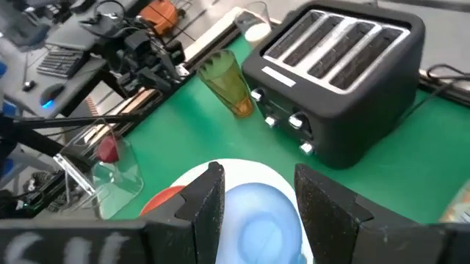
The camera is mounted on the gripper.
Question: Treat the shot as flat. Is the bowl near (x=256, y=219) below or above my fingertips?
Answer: below

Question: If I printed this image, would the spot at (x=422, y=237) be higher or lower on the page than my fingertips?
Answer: lower

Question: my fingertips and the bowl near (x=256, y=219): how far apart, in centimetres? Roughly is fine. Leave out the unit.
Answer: 37

